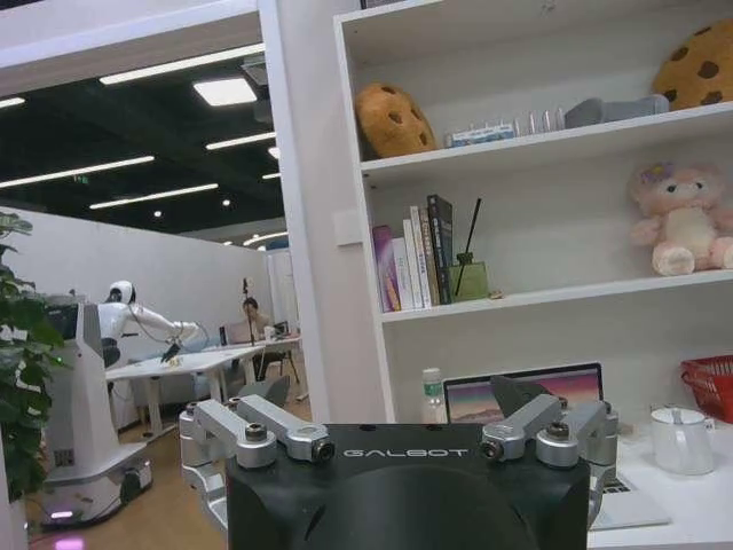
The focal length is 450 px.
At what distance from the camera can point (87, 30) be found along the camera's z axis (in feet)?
4.537

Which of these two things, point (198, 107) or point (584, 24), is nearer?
point (584, 24)

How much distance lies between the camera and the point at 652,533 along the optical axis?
656mm

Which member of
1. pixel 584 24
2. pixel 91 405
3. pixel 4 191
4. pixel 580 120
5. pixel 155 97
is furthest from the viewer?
pixel 4 191

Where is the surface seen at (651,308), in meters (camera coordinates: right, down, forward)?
(0.739, 0.073, 1.165)

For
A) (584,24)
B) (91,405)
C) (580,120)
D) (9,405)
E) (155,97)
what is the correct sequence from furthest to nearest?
(155,97), (91,405), (9,405), (584,24), (580,120)

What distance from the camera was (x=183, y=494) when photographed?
2840mm

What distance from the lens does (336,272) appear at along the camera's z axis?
128.6cm

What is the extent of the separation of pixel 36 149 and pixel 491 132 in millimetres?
7083

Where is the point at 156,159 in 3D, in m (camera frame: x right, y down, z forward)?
(-3.022, -1.727, 6.393)

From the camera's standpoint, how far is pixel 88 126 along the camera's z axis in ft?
19.258

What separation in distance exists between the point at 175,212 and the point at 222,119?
1.542 m

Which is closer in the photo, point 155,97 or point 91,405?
point 91,405

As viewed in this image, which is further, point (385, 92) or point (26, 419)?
point (26, 419)

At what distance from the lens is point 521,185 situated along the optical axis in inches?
47.42

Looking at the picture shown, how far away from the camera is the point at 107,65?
1453mm

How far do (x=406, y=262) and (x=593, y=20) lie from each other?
2.646 feet

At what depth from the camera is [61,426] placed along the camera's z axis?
8.593ft

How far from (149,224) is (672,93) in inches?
269.52

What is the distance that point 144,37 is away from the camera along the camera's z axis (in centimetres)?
133.7

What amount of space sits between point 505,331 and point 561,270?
21.9cm

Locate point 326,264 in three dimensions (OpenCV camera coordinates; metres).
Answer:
(-0.117, -0.048, 1.290)

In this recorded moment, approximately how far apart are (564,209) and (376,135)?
0.547 metres
